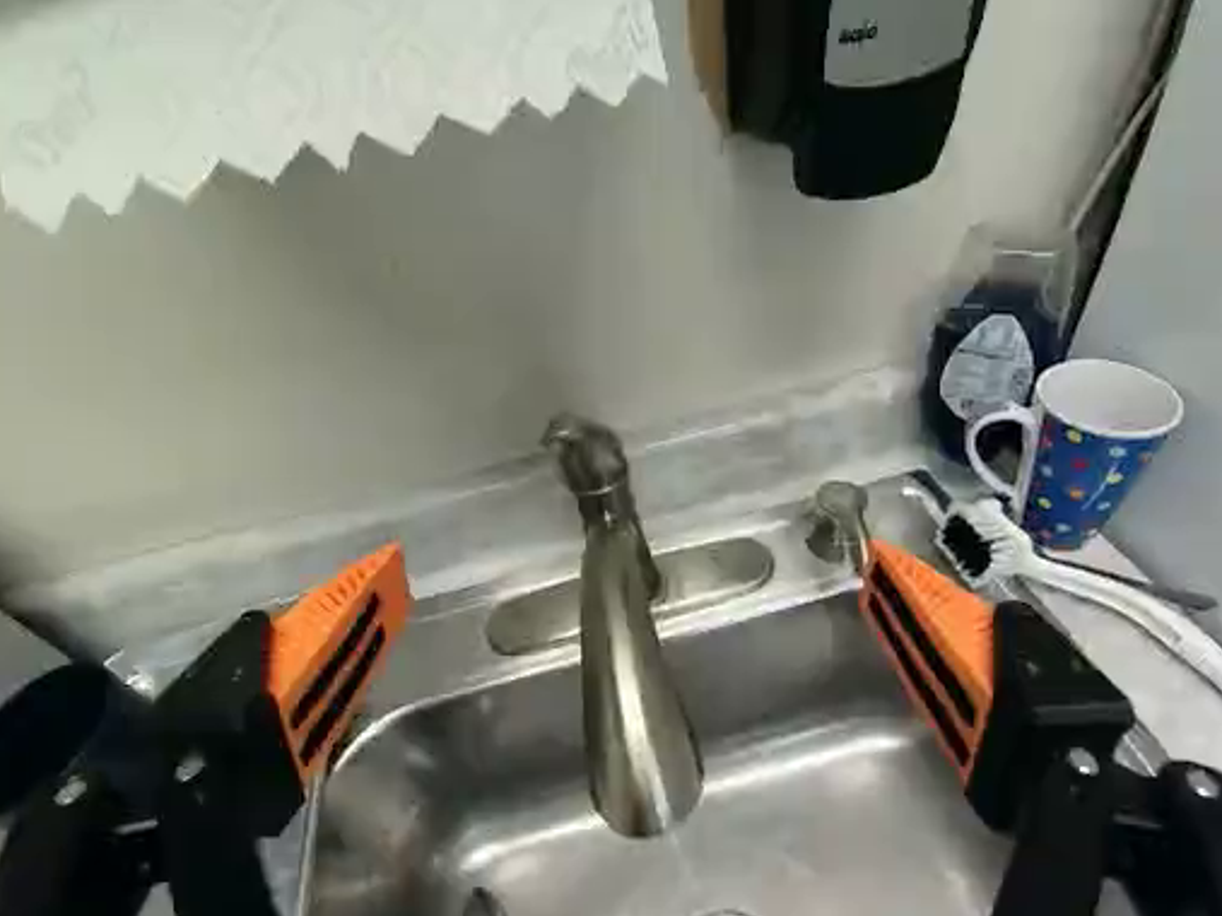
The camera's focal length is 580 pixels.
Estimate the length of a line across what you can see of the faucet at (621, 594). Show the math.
Physical size ≈ 23.1 cm
Edges: (598, 424), (654, 835)
Size in the image = √((654 − 598)² + (835 − 424)²) = 415 px
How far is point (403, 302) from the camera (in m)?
0.420
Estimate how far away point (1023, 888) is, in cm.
8.4
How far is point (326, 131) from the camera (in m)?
0.173
